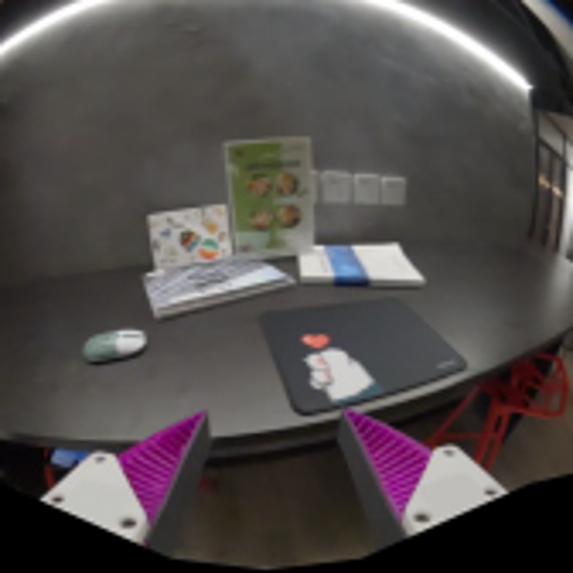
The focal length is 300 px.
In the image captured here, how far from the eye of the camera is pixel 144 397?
1.092 feet

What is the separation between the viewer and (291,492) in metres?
1.07

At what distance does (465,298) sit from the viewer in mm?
627

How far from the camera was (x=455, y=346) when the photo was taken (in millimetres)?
453

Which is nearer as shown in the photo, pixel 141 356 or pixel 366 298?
pixel 141 356

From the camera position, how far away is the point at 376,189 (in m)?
0.86

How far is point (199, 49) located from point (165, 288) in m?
0.65

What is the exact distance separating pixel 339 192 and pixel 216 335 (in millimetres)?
580

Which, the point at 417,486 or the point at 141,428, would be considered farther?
the point at 141,428

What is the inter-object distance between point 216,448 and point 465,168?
46.12 inches

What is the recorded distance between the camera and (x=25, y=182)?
1.885 ft

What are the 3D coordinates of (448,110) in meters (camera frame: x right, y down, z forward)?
(0.597, -0.639, 0.813)

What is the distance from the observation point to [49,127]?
0.54 m

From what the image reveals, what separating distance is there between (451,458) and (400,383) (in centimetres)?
30.7

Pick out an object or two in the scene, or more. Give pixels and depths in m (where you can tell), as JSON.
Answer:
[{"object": "leaflet", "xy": [192, 243], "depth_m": 0.753}, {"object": "upright printed sign", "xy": [271, 189], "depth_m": 0.720}, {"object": "dark curved desk", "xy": [90, 397], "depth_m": 0.316}, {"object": "grey wall", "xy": [90, 158], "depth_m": 0.625}, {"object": "red chair", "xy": [523, 407]}, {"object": "mouse", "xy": [114, 346], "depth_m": 0.394}]

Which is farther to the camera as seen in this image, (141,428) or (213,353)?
(213,353)

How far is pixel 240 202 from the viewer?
719 millimetres

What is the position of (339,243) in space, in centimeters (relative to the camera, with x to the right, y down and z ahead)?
(16.5, -13.3, 91.2)
